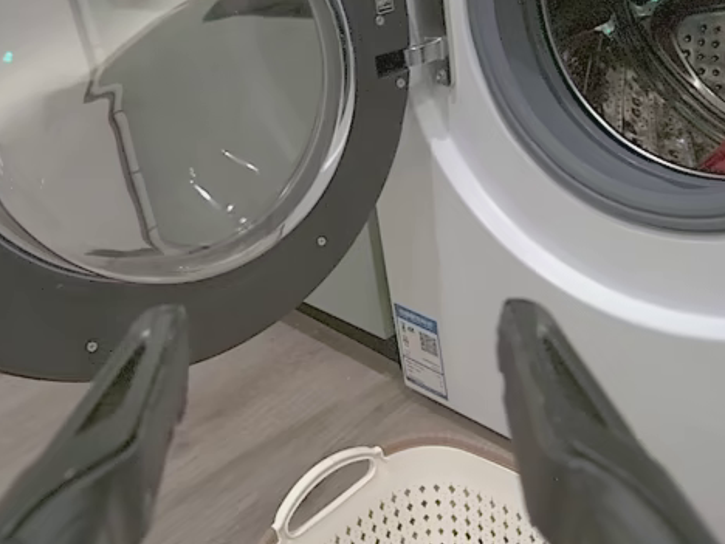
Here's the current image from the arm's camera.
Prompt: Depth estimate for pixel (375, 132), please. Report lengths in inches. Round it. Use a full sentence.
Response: From where the picture was taken, pixel (375, 132) is about 26 inches away.

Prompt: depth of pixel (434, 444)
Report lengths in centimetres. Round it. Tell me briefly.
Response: Pixel (434, 444) sits 67 centimetres from the camera.

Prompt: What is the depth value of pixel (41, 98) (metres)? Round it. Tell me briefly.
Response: The z-distance from the camera to pixel (41, 98) is 0.46 metres.

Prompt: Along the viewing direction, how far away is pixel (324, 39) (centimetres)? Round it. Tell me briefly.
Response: Pixel (324, 39) sits 55 centimetres from the camera.

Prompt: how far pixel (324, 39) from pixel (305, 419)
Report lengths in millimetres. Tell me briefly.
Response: The distance of pixel (324, 39) from pixel (305, 419) is about 564 millimetres.

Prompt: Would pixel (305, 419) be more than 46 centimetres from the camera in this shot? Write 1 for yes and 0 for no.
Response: 1

